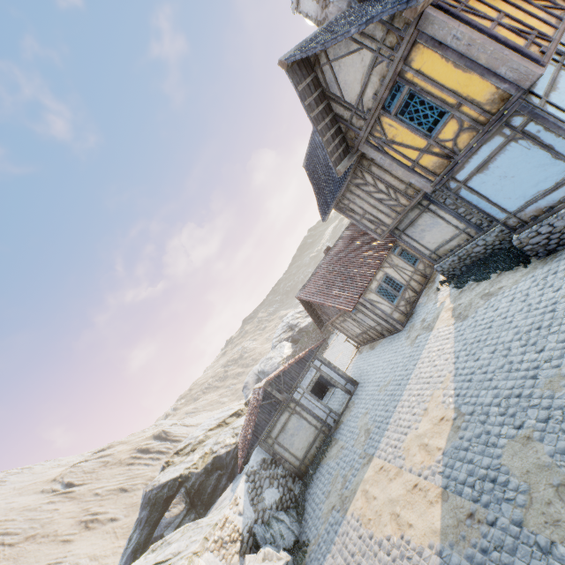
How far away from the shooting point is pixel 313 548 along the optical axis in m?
10.1

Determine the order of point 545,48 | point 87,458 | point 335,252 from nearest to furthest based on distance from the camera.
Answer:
point 545,48
point 335,252
point 87,458

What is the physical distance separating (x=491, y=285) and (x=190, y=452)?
2811cm

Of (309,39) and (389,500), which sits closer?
(389,500)

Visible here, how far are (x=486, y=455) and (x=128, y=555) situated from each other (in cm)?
2707

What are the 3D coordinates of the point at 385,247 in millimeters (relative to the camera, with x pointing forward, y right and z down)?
(17672, 6434, -2181)

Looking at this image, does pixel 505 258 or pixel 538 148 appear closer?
pixel 538 148

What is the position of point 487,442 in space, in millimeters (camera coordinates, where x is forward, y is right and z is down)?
(6562, 4768, 3722)

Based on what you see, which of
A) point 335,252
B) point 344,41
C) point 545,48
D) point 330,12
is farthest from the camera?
point 335,252

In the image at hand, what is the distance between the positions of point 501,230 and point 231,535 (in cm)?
1576

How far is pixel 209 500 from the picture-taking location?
73.4 ft

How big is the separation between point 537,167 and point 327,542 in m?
13.2

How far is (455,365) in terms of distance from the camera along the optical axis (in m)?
9.45

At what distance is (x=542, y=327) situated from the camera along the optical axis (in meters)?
7.26

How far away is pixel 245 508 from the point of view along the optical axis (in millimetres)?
12031

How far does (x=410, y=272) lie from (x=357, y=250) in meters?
3.65

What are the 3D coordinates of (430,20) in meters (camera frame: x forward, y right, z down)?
(6.67, 3.49, -6.18)

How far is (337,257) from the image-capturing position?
19406mm

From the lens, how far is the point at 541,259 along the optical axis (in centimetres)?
899

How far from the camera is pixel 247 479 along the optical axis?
42.8 ft

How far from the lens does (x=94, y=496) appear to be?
140 feet

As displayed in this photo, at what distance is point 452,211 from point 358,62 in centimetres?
682

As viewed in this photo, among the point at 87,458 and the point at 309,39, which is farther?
the point at 87,458
